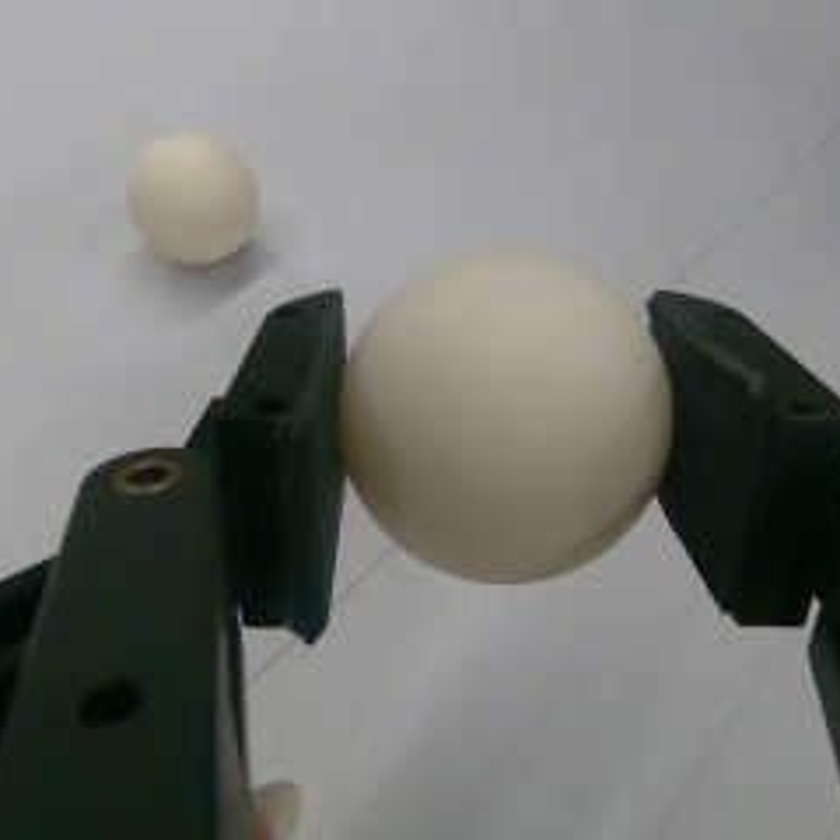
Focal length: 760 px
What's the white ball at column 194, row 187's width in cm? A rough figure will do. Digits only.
4

